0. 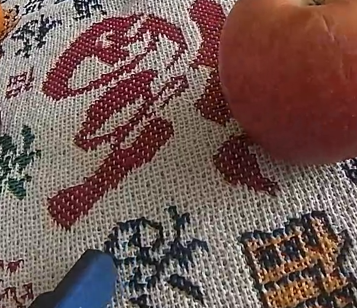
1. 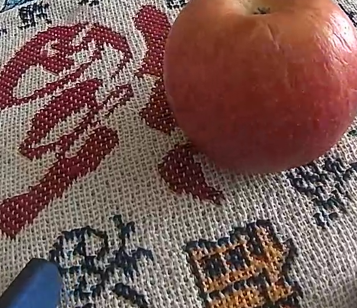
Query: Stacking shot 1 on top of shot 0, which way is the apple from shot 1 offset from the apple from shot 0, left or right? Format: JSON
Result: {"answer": "left"}
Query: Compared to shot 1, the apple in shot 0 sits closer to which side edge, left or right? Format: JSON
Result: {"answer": "right"}
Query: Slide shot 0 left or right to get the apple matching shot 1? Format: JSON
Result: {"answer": "left"}
